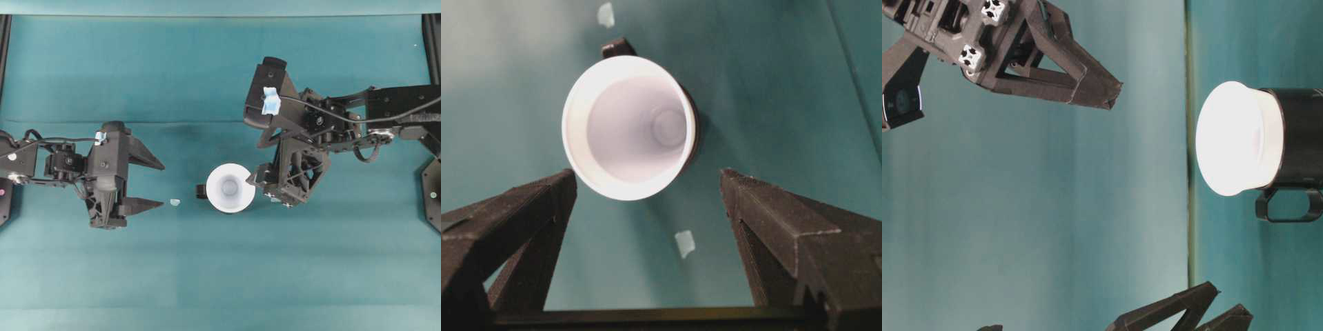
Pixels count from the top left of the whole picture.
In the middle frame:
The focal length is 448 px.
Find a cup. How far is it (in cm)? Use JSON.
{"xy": [628, 127], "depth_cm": 30.5}
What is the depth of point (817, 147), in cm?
32.1
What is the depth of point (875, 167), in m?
0.316
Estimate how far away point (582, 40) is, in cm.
34.3
